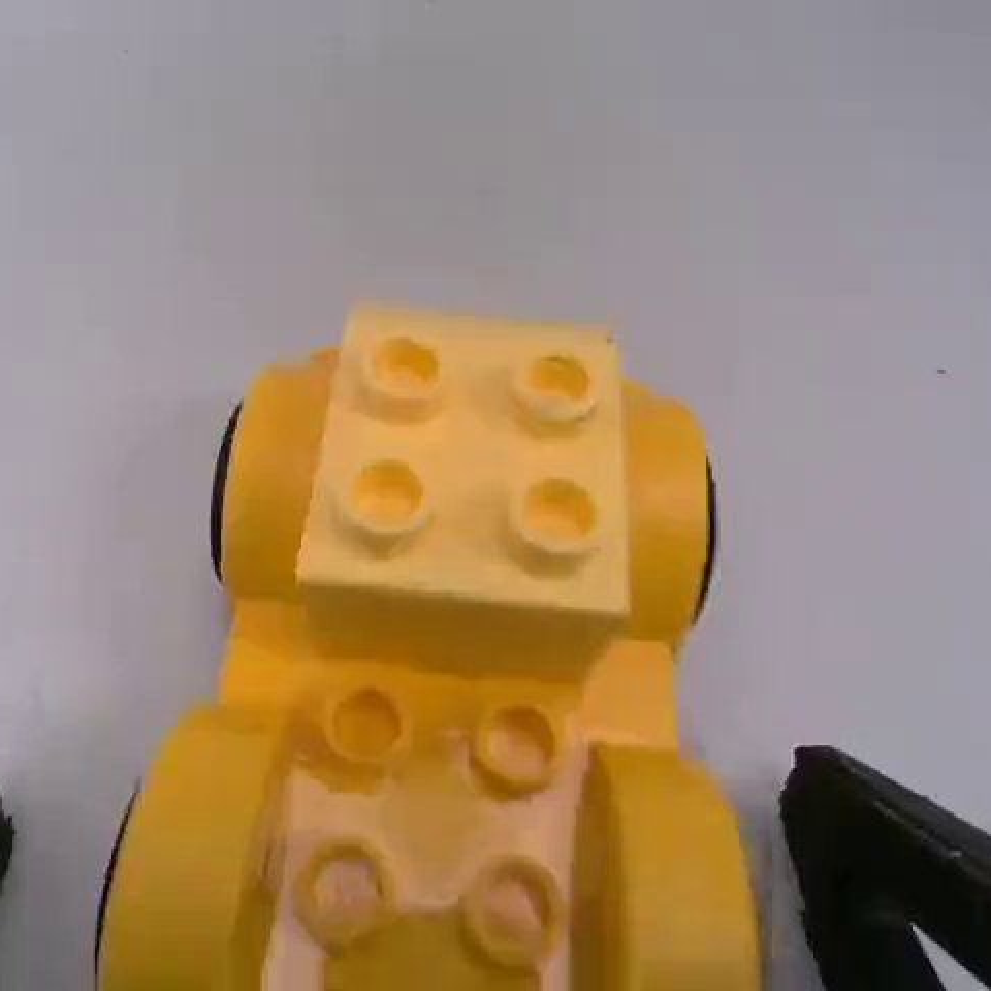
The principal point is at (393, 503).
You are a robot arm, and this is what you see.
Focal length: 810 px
[request] Roughly where is the yellow car relative to the camera, in meters? Use x right, y down, z forward for the axes and give x, y, z.
[reply] (-0.015, 0.032, 0.067)
